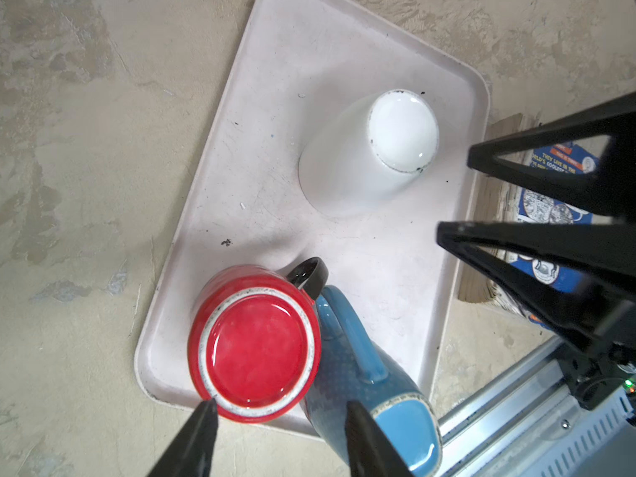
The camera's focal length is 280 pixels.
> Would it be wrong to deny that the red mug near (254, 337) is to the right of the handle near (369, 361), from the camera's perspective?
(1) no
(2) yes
(1)
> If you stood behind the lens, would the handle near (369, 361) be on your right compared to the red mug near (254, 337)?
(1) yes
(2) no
(1)
